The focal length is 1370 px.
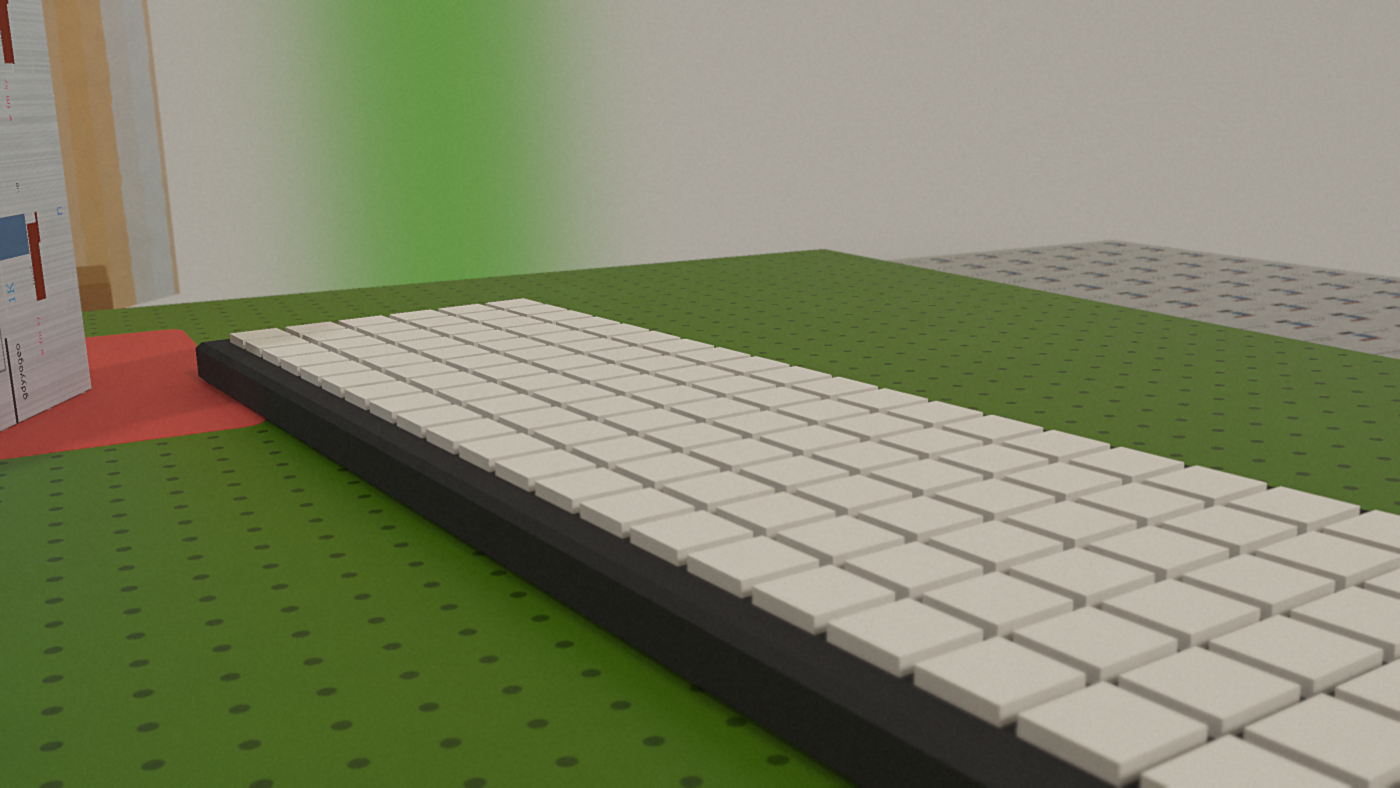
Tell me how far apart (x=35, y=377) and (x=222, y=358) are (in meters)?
0.06

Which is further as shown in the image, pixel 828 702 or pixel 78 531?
pixel 78 531

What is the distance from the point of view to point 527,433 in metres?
0.33

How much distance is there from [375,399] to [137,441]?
0.08 m

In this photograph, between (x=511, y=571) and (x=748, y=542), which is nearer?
(x=748, y=542)

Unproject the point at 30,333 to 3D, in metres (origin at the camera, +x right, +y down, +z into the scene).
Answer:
(-0.207, -0.019, 0.425)

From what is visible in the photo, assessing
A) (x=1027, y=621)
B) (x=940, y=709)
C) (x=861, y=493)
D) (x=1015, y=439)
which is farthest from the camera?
(x=1015, y=439)

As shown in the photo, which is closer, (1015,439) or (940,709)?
(940,709)

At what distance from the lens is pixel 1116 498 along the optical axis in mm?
258

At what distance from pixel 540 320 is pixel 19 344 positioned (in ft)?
0.54

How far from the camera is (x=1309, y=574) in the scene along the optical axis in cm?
21.7

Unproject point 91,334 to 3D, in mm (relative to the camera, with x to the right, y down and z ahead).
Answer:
(-256, -25, 577)

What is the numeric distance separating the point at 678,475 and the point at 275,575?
8.5cm

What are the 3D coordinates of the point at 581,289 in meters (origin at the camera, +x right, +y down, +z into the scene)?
(-0.057, -0.051, 0.665)

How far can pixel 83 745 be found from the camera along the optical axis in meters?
0.21

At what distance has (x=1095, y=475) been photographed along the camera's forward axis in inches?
10.76

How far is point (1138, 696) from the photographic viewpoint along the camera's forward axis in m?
0.18

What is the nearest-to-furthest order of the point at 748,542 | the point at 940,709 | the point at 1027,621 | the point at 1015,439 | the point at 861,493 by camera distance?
1. the point at 940,709
2. the point at 1027,621
3. the point at 748,542
4. the point at 861,493
5. the point at 1015,439

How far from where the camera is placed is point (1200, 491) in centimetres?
26.1

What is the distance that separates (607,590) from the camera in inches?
9.45

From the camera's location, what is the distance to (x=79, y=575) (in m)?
0.28

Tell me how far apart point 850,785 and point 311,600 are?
0.12 m

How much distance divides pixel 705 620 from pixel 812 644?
0.02 meters
